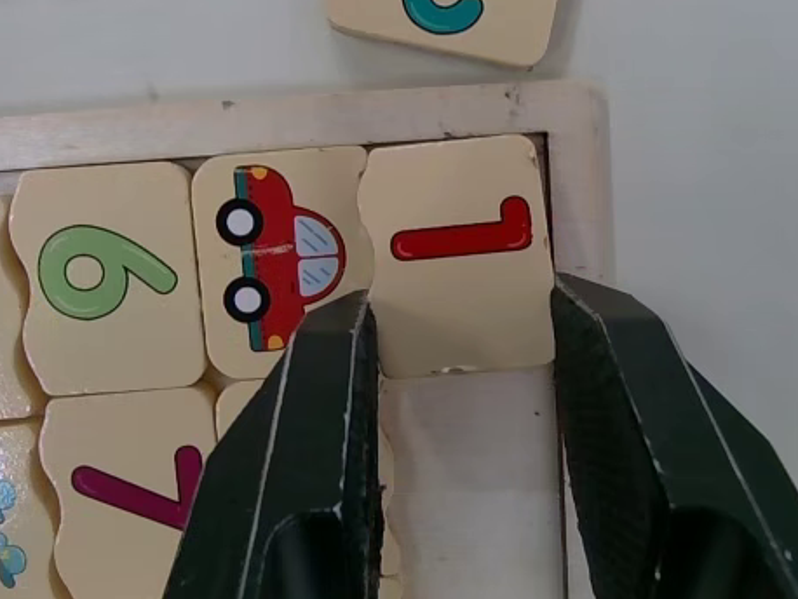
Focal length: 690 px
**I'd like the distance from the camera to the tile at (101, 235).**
10.4cm.

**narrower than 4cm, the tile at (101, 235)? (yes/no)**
Yes.

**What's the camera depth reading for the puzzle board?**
10.9cm.

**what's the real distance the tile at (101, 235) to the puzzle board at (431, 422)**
5.9cm.

